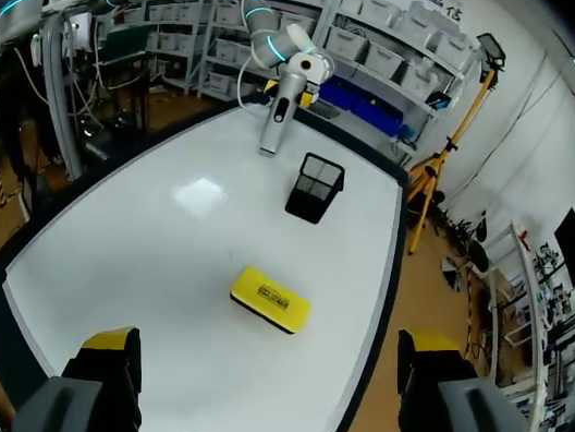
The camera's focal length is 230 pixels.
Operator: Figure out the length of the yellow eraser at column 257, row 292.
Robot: 10.8cm
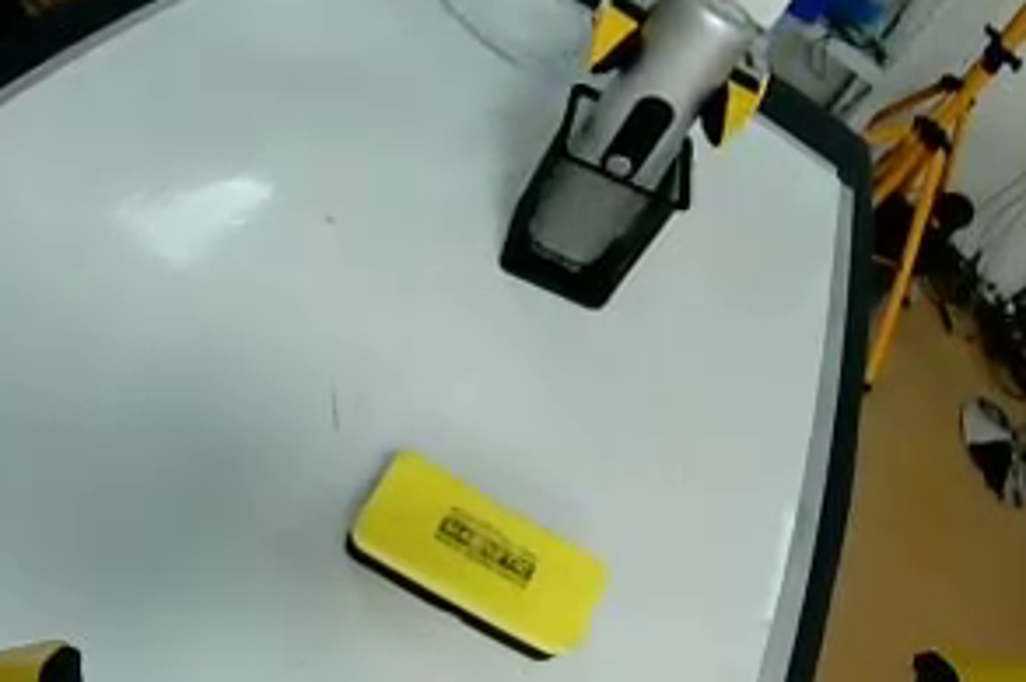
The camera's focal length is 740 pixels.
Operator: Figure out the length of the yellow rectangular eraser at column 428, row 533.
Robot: 10.7cm
